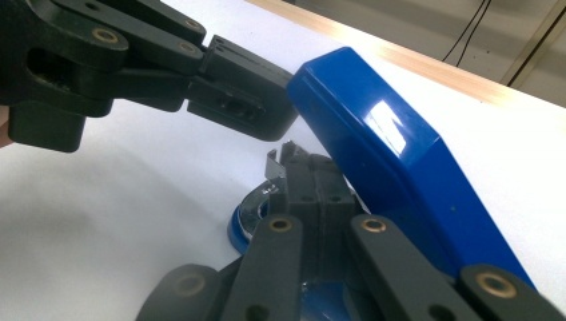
Question: Depth to the spot at pixel [212, 117], please. Give it in mm.
Answer: 106

Question: Taking depth into account, what's the distance between the spot at pixel [270, 46] and the spot at pixel [212, 117], in mm?
Answer: 196

Question: What's the z-distance of the spot at pixel [498, 40] from the camera, in mm?
Answer: 1065

Question: How much distance separates the camera from the spot at pixel [499, 137], in mm?
Answer: 205

